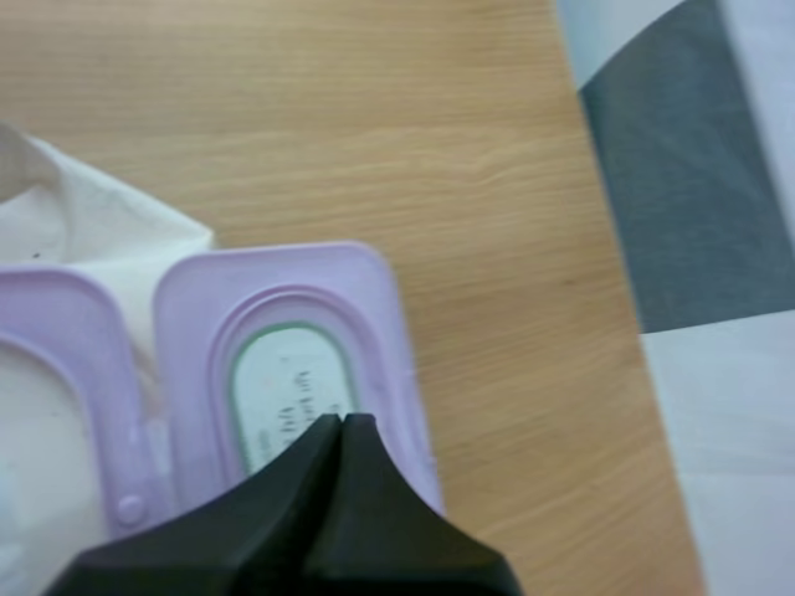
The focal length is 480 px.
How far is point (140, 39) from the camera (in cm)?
18.7
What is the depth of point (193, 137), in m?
0.189
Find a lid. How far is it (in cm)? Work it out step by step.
Position in the image: (292, 360)
Opposite edges: (167, 392), (413, 374)
Apparent size = sqrt((413 - 167)^2 + (392 - 374)^2) = 247 px
Real size ≈ 6.6 cm
Depth = focal length * real size / apparent size = 480 * 6.6 / 247 = 12.8 cm
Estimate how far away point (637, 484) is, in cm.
25.7
